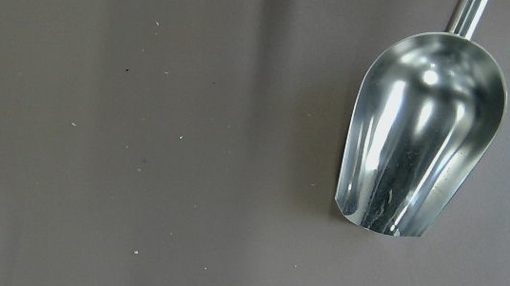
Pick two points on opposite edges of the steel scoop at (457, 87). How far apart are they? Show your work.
Actual span ≈ 9.0 cm
Edge pixels: (375, 60), (505, 104)
Span in pixels = √((505 − 375)² + (104 − 60)²) = 137 px
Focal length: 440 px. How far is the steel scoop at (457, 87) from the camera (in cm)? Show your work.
Depth = focal length × actual span / span in pixels = 440 × 9.0 / 137 = 28.9 cm
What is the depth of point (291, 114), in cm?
34.1
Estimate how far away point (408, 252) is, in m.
0.34
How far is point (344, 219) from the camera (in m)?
0.34
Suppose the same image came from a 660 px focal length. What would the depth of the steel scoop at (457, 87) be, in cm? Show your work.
Depth = focal length × actual span / span in pixels = 660 × 9.0 / 137 = 43.4 cm
